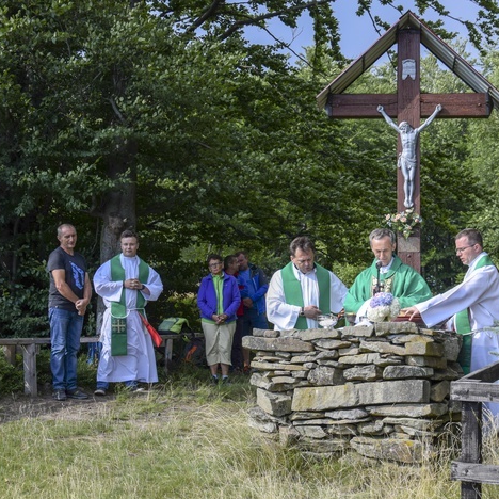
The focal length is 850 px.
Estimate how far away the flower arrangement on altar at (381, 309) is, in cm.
653.9
